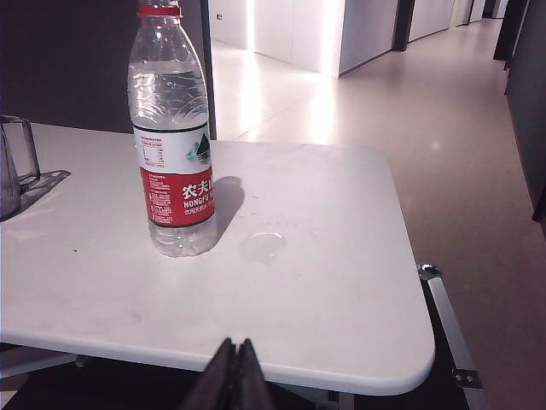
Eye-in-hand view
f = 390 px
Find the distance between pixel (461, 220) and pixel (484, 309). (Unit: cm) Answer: Just about 66.1cm.
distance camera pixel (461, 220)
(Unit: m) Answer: That's 2.019m.
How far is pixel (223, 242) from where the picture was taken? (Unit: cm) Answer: About 40.6cm.
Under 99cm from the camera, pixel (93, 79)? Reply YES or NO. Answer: NO
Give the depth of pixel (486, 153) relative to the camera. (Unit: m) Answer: Around 2.853m.
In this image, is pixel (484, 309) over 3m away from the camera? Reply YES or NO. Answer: NO
